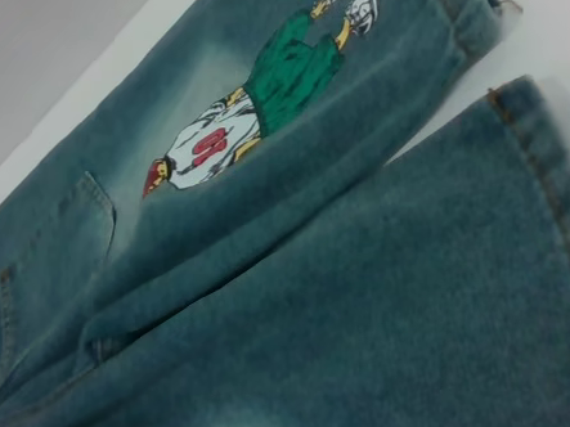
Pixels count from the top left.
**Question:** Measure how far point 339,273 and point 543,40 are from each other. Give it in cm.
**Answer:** approximately 11.5 cm

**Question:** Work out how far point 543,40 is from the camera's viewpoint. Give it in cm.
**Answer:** approximately 27.2 cm

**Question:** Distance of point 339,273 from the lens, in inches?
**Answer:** approximately 12.2 in

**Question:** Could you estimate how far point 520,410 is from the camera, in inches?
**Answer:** approximately 9.4 in

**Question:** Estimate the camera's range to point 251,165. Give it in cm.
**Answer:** approximately 36.3 cm

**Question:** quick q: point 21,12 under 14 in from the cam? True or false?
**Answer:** false

